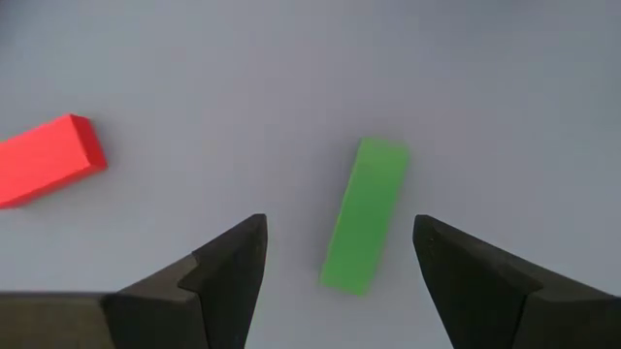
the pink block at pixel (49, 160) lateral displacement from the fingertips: Left 142 mm
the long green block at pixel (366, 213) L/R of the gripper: Right
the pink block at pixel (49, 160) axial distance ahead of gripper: 52 mm
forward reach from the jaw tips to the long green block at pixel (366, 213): 40 mm
